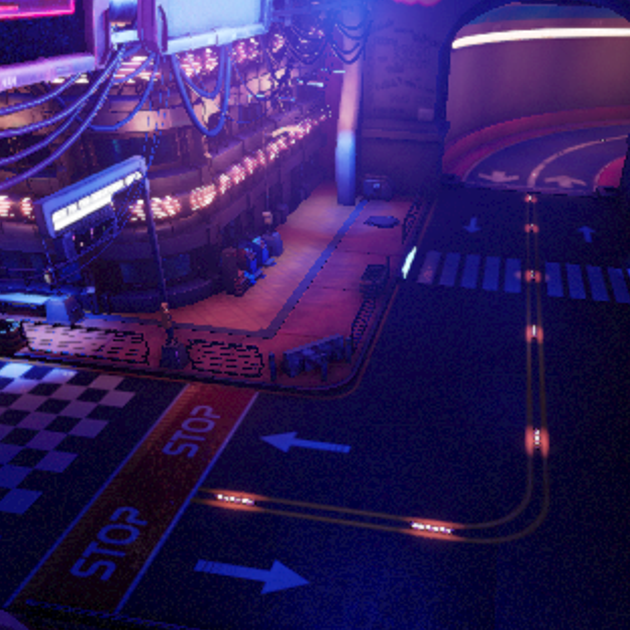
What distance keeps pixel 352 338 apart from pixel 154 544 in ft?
36.6

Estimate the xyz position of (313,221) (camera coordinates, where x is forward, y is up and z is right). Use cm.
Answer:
(4027, 518, 13)

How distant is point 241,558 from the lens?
15.9 metres

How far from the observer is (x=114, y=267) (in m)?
28.7

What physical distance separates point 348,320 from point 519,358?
7431 mm

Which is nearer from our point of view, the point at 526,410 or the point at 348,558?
the point at 348,558

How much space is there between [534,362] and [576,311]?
5653 mm

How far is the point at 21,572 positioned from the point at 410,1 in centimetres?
3730

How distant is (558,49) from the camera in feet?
216

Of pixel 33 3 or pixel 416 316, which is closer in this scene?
pixel 33 3

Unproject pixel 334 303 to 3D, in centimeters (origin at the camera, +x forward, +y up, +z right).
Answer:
(2959, 29, 96)

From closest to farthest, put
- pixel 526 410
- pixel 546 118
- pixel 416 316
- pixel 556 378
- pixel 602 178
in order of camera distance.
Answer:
pixel 526 410, pixel 556 378, pixel 416 316, pixel 602 178, pixel 546 118

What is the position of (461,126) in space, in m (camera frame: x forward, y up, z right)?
(56.75, 15.14, 12.45)

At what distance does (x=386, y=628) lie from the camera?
44.9 feet

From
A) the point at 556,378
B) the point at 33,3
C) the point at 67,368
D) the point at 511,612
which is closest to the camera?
the point at 33,3

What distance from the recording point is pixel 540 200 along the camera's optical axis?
147 ft

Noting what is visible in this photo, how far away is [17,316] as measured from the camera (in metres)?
28.9

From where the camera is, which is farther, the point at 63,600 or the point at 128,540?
the point at 128,540

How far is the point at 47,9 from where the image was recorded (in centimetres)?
1163

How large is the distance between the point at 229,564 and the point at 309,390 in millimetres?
8297

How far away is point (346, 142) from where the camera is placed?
137 feet

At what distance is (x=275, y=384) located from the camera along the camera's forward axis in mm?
23361

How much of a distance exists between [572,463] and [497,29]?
47.9 m
